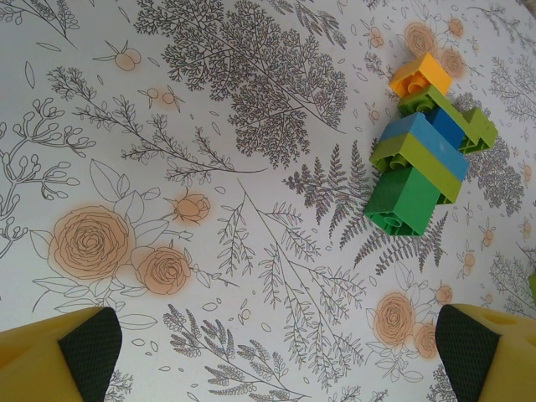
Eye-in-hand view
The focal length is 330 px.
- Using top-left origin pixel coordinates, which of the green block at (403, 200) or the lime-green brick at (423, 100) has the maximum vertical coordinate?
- The green block.
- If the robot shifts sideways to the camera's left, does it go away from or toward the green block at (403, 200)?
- Away from.
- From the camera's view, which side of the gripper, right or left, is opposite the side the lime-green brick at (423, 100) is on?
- Left.
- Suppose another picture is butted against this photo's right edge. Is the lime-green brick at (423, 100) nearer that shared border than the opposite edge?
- Yes.
